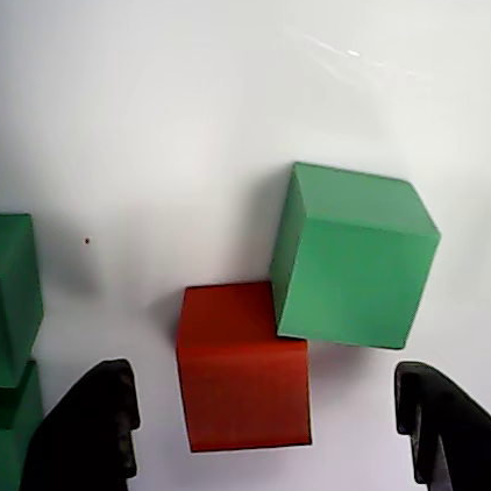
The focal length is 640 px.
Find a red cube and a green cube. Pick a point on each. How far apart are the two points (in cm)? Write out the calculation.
Red cube: at (241, 374), depth ≈ 10.1 cm
Green cube: at (357, 237), depth ≈ 9.3 cm
Gap in the image plane ≈ 2.8 cm
Depth gap = 10.1 − 9.3 = 0.8 cm
Distance = √(gap in the image plane² + depth gap²) = √(2.8² + 0.8²) = 2.9 cm
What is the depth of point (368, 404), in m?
0.132
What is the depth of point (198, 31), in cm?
9.8
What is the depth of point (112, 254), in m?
0.114
